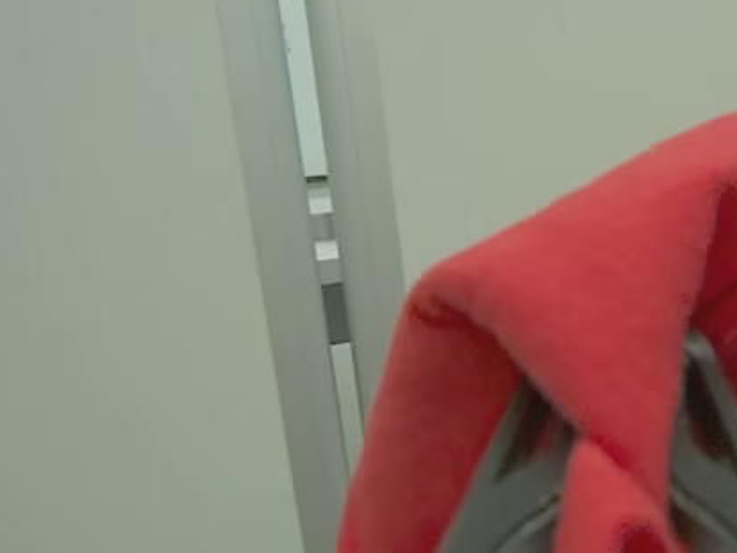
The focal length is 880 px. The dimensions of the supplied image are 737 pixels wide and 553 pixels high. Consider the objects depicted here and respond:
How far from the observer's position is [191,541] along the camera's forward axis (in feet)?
1.723

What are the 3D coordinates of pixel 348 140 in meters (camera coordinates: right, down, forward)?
(-0.009, -0.081, 0.537)

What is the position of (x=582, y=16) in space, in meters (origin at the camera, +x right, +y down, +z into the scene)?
(0.139, -0.172, 0.564)

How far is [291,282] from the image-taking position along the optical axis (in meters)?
0.532

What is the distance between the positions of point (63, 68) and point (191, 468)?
8.90 inches

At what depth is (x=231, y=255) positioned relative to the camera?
52.6cm

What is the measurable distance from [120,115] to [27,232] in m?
0.078

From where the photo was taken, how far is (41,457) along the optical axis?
1.679ft

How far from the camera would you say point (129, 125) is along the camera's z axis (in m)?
0.517

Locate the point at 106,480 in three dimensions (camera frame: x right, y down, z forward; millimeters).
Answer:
(-138, 112, 517)

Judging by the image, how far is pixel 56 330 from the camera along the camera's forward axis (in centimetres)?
51.2

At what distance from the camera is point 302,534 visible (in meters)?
0.537

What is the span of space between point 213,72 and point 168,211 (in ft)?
0.269

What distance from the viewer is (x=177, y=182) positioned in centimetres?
52.2

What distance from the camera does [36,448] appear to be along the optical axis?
0.511 meters
